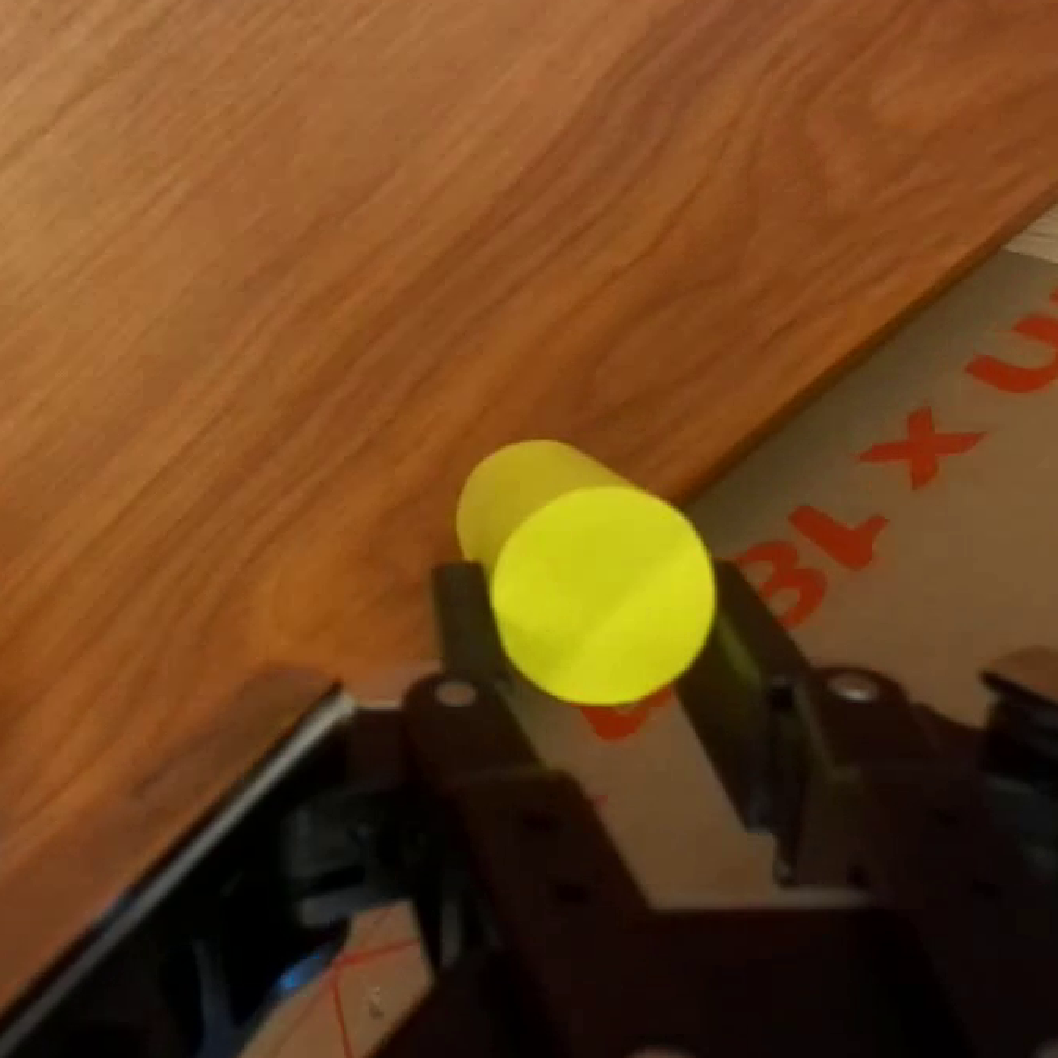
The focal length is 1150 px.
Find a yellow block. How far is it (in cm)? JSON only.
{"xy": [587, 547], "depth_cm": 14.7}
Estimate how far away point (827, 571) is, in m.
0.264
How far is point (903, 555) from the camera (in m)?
0.253
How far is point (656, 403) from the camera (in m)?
0.268
